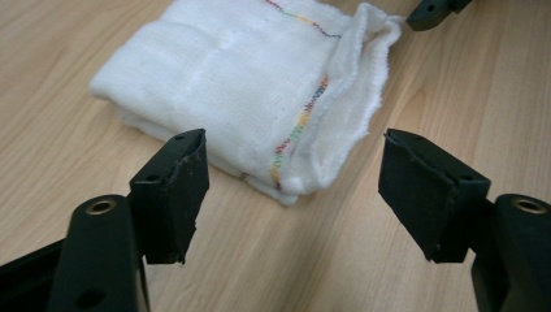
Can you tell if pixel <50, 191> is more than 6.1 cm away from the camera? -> Yes.
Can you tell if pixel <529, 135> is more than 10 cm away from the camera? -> Yes.
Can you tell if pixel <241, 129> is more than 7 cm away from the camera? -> Yes.
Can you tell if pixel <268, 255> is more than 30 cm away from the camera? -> No.
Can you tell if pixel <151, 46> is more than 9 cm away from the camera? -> Yes.
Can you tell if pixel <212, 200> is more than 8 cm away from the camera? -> Yes.
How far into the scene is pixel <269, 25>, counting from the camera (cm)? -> Approximately 16.9 cm.
